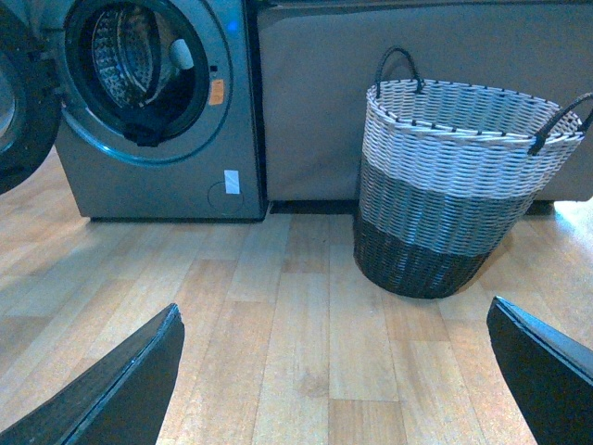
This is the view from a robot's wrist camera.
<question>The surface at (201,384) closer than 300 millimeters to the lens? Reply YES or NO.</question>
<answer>NO</answer>
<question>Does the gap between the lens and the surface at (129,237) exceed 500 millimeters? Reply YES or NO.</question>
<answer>YES</answer>
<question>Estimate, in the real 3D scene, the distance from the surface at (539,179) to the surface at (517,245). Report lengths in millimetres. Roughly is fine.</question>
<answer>414</answer>
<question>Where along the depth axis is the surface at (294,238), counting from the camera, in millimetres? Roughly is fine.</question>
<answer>1125</answer>
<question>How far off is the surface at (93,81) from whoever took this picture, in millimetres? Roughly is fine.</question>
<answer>963</answer>
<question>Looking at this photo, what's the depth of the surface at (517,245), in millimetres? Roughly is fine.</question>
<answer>1048</answer>
